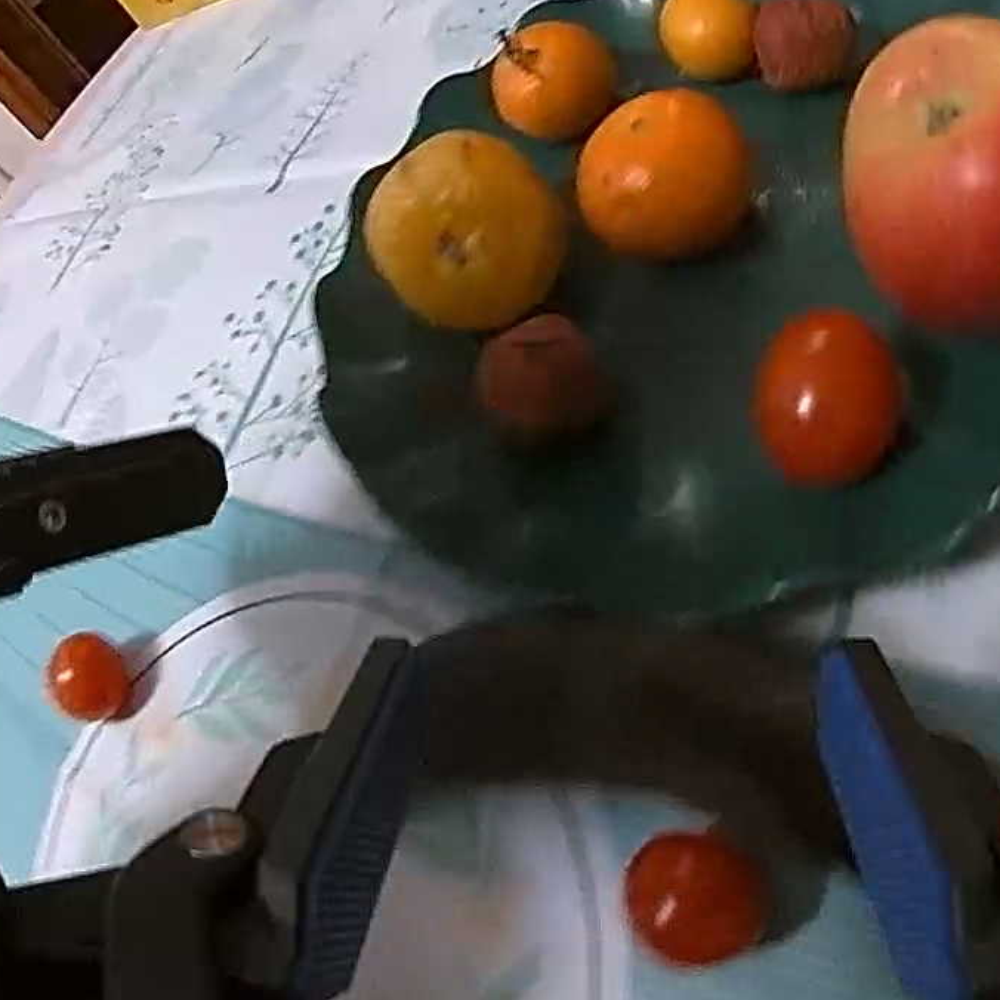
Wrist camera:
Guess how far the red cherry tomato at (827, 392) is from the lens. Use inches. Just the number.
6.8
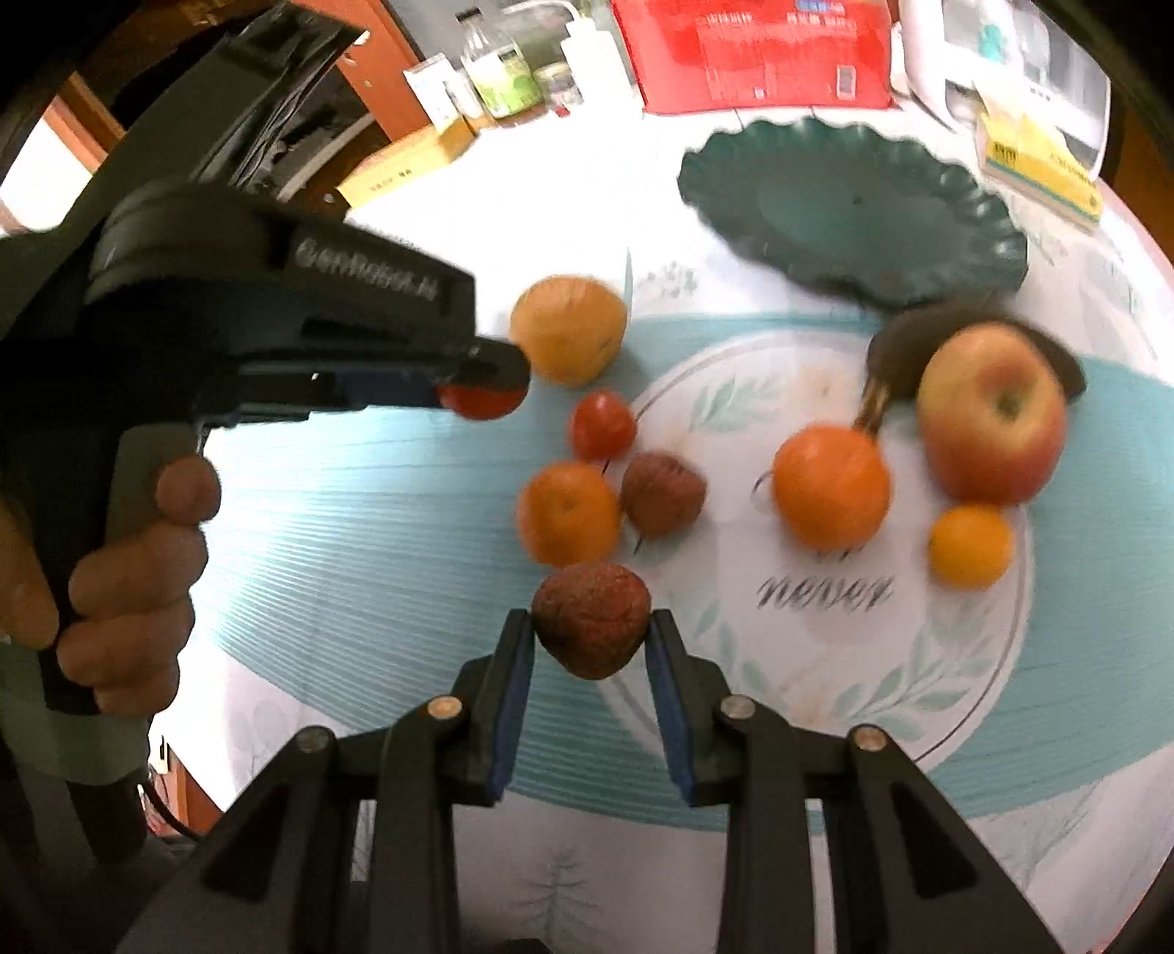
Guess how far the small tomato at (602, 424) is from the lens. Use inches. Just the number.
7.1
